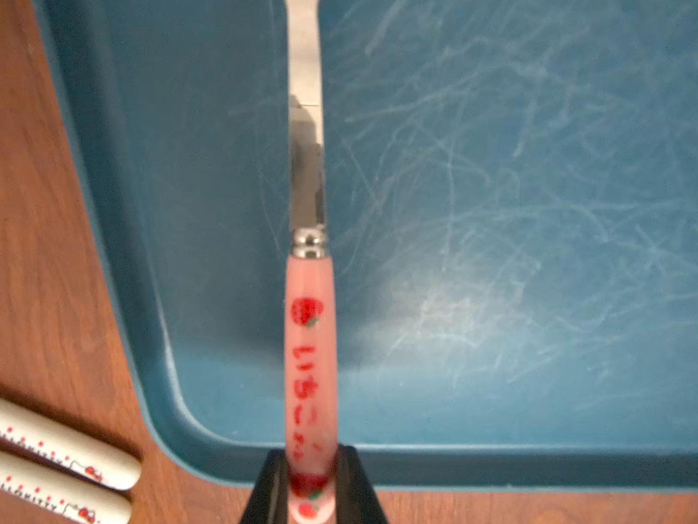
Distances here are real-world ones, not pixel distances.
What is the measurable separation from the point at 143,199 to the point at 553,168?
12.9 cm

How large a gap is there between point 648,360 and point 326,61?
0.489 ft

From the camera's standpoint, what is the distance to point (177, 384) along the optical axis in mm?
121

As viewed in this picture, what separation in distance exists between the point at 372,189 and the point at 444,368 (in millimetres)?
70

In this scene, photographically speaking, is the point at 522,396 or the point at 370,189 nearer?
the point at 370,189

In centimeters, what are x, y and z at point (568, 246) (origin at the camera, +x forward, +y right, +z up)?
(11.2, 7.0, 0.4)

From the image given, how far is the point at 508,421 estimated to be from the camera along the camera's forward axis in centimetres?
13.5

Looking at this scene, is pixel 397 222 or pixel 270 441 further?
pixel 270 441

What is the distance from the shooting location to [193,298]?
11.0 cm

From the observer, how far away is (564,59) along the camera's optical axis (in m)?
0.095

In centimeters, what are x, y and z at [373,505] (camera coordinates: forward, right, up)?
(6.4, 0.5, -4.7)

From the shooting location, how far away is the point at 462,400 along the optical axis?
130mm

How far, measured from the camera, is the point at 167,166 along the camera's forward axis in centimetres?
9.5

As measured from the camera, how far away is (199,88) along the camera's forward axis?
0.090m

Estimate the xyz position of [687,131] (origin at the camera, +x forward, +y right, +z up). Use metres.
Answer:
(0.103, 0.095, 0.035)

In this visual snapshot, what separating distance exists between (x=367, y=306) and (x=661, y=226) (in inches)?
3.73

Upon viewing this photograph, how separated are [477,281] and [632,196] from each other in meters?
0.050

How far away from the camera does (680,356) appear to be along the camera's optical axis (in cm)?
12.8

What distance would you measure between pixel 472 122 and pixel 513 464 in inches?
5.12

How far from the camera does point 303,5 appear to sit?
0.084 metres
